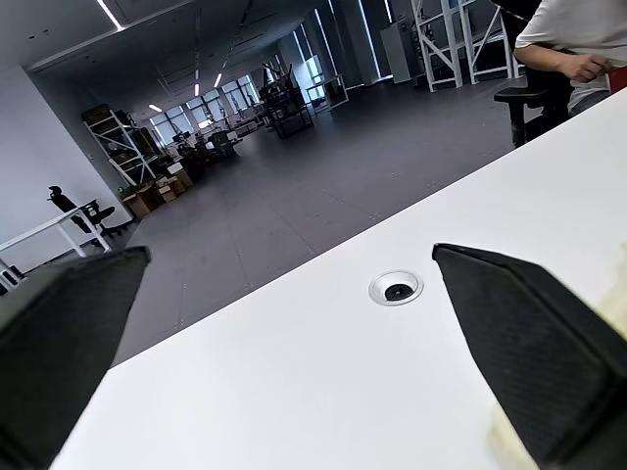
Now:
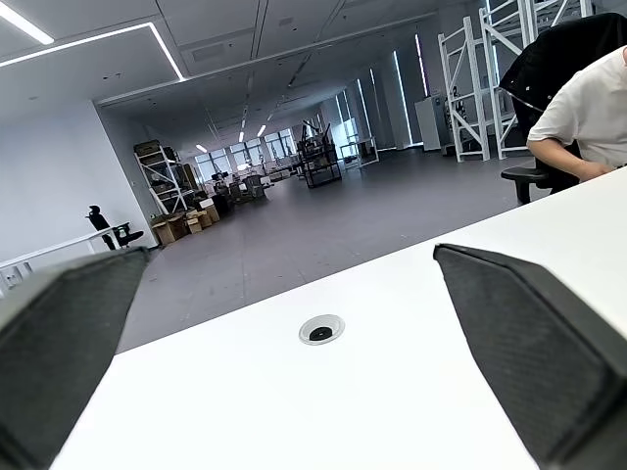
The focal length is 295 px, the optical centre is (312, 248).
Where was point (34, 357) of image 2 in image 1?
on the gripper
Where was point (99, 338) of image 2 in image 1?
on the gripper
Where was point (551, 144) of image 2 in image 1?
[545, 59]
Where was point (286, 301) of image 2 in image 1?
[319, 259]
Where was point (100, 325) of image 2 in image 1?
on the gripper
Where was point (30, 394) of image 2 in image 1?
on the gripper
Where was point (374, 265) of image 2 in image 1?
[405, 209]
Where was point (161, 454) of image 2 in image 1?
out of view
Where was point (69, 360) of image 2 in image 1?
on the gripper
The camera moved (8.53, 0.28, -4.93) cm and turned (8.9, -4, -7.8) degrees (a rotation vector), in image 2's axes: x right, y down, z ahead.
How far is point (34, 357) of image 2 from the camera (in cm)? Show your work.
Match in image 1: it moves with the camera, so can't triangulate
Depth by eye: about 5.6 cm
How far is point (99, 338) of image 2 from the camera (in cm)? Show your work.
Match in image 1: it moves with the camera, so can't triangulate
Depth by eye: about 7.5 cm
